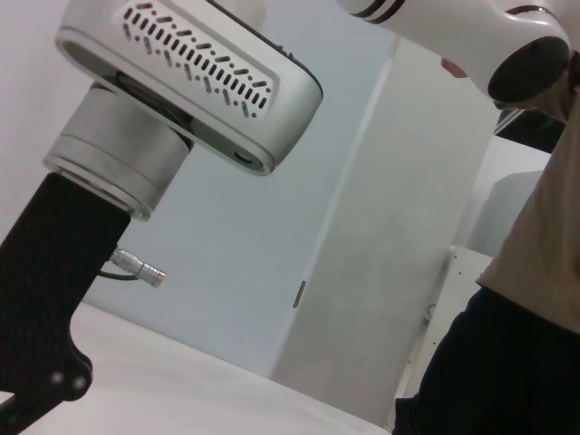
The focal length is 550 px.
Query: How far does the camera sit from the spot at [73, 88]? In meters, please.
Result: 0.785
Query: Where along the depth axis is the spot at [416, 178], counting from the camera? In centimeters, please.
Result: 167.1
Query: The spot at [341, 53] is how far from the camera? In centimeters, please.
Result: 82.0
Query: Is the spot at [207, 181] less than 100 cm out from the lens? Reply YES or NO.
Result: YES
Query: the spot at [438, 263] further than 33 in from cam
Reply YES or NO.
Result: YES
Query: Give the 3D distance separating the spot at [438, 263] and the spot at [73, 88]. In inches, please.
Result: 49.4
